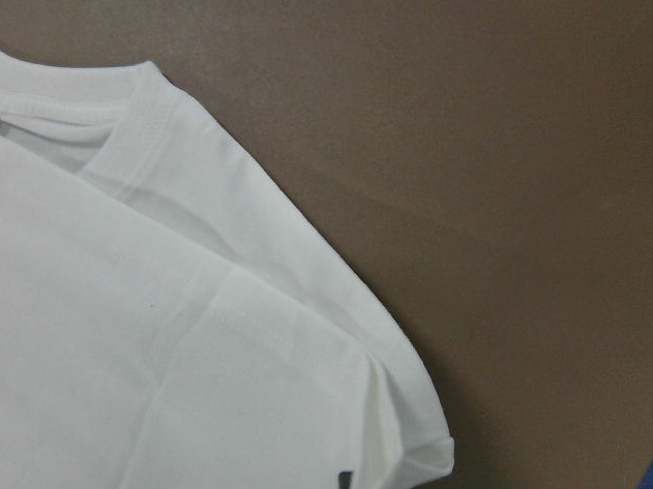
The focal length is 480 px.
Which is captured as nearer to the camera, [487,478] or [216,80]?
[487,478]

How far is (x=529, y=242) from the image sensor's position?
182 millimetres

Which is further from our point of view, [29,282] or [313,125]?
[29,282]

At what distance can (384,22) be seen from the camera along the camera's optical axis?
7.89 inches

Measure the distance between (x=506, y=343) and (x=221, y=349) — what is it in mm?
113

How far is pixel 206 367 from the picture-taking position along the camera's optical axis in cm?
20.1

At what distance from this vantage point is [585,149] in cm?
18.1

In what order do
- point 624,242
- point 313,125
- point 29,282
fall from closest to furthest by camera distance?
1. point 624,242
2. point 313,125
3. point 29,282

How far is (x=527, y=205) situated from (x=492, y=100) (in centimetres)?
4.4

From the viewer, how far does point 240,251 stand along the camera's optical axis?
20.3 centimetres

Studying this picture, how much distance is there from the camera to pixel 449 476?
0.181 meters

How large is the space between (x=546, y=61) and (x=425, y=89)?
0.047 meters

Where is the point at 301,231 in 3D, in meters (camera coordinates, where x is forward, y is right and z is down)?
(0.199, -0.010, -0.006)

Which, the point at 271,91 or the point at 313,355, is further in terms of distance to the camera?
the point at 271,91

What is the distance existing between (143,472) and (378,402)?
0.354 feet

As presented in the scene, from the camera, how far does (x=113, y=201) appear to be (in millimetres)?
218

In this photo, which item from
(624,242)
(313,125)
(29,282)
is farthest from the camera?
(29,282)

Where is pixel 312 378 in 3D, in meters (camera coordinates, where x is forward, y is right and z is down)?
(0.187, -0.006, 0.053)

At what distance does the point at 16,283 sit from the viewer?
0.225m

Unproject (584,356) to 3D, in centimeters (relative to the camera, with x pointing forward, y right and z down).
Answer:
(17.5, 9.4, 4.1)

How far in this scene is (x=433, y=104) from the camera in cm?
19.4

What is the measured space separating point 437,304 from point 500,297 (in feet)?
0.078
